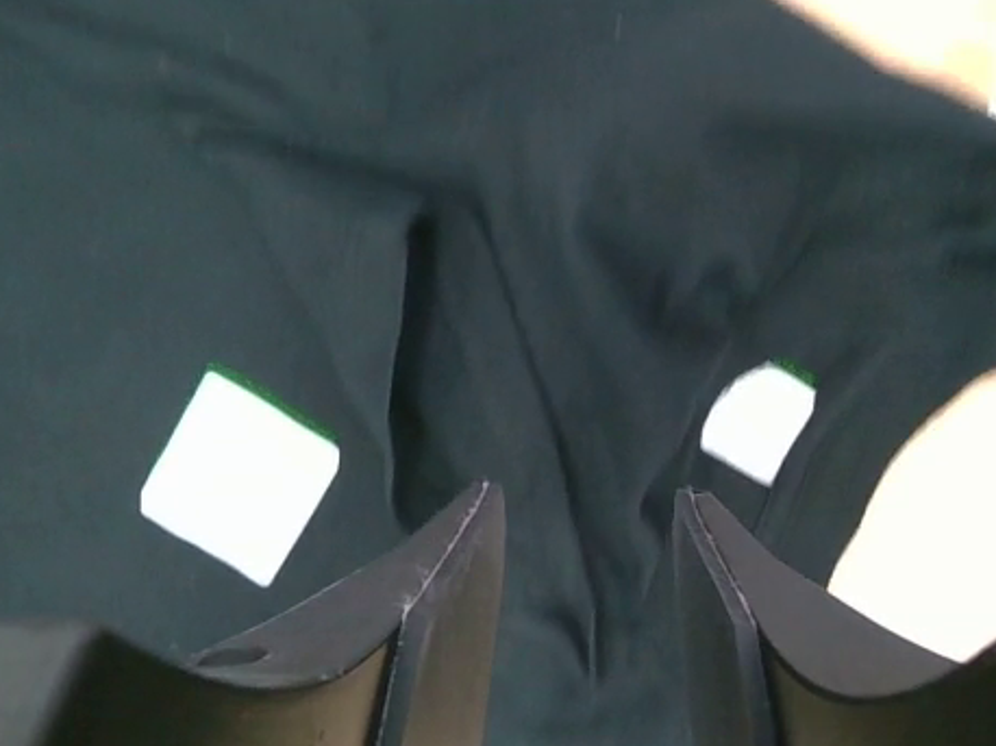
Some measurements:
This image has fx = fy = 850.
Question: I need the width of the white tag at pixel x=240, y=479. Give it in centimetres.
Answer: 5.1 centimetres

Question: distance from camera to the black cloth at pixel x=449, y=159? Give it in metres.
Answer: 0.265 metres

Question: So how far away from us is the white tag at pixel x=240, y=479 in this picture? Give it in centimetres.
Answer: 27.6 centimetres

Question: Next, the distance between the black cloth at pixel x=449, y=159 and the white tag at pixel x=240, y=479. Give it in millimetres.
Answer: 123 millimetres

